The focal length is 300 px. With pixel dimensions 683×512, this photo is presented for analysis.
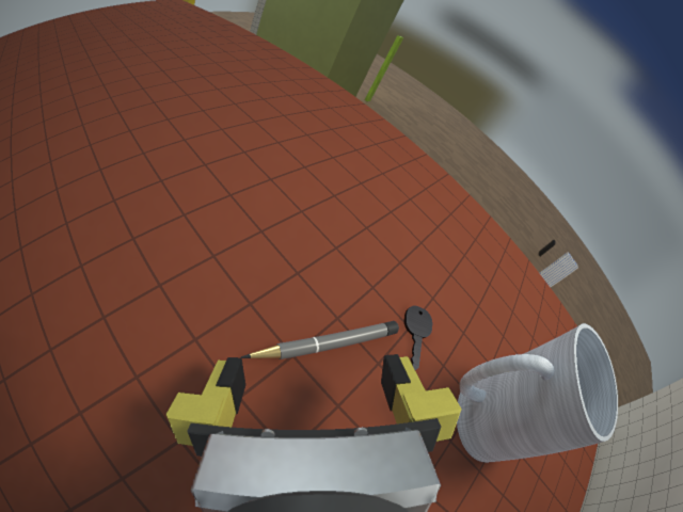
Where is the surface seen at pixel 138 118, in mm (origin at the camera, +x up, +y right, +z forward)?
(150, -215, 244)

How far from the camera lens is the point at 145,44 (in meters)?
0.347

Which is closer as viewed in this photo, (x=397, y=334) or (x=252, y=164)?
(x=397, y=334)

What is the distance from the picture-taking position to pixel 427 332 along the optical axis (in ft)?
0.774

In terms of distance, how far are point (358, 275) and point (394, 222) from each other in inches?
3.41

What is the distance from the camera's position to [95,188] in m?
0.184

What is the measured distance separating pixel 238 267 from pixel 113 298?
0.092 meters

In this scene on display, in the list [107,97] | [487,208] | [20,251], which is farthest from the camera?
[487,208]

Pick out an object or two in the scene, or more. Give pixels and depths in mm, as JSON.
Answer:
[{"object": "key", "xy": [417, 330], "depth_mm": 233}, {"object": "mug", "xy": [540, 402], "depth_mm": 143}, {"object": "pen", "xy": [326, 341], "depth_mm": 189}]

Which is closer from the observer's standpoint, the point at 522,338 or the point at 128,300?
the point at 128,300

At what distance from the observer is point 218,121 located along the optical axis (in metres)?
0.287

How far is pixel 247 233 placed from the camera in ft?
0.732

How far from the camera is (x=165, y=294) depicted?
0.558 ft

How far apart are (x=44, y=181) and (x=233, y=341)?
0.226 metres

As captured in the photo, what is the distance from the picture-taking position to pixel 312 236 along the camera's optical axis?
24.7 centimetres

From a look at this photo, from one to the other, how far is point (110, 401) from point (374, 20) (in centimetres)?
178.8

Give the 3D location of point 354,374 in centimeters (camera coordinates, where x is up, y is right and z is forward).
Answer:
(-8.2, 1.0, 19.5)

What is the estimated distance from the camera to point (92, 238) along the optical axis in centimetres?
16.3
